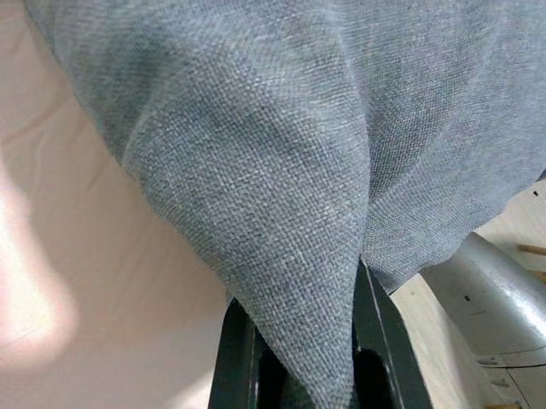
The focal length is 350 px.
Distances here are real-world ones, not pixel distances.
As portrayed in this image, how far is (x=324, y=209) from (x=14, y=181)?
13.2 cm

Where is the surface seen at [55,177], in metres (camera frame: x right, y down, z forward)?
(-0.089, -0.010, 0.140)

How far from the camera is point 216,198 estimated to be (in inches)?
2.48

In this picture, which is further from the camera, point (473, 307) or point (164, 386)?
point (473, 307)

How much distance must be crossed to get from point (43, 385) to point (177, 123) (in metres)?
0.118

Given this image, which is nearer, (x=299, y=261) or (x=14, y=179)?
(x=299, y=261)

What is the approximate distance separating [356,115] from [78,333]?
0.128 metres

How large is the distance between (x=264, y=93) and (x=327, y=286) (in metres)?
0.036

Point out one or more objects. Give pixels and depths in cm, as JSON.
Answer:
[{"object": "grey cloth", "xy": [281, 221], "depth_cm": 6.2}]

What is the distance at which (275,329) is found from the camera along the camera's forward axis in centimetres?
6.0

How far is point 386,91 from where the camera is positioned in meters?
0.083

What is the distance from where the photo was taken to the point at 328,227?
0.063 m

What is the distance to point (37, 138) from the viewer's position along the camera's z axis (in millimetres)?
141

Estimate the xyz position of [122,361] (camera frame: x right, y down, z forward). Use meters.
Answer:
(-0.059, 0.062, 0.134)

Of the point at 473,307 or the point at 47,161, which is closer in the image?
the point at 47,161

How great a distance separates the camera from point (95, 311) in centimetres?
13.4

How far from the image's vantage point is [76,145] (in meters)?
0.147

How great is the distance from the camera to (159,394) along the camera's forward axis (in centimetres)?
13.6
